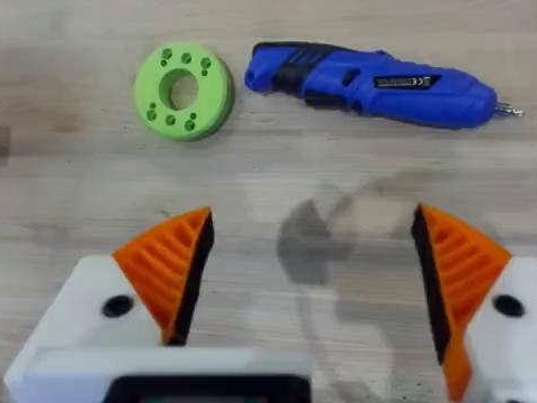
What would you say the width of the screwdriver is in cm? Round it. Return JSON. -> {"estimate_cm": 5}
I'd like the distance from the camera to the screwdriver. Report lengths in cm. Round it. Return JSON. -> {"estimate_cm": 32}
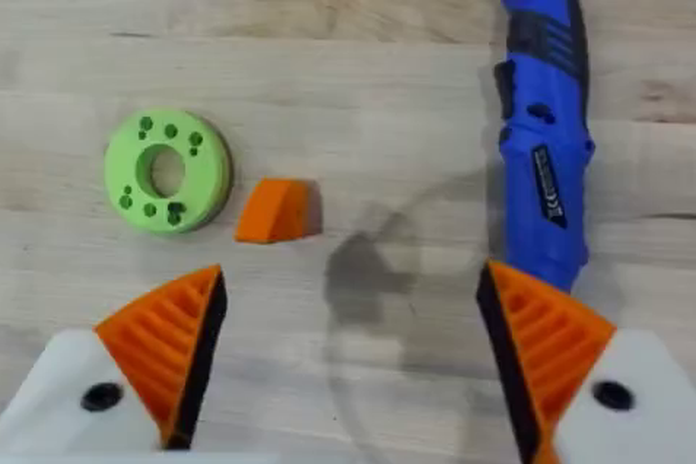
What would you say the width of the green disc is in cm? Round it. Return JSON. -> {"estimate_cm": 9}
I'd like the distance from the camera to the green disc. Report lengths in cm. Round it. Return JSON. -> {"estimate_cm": 37}
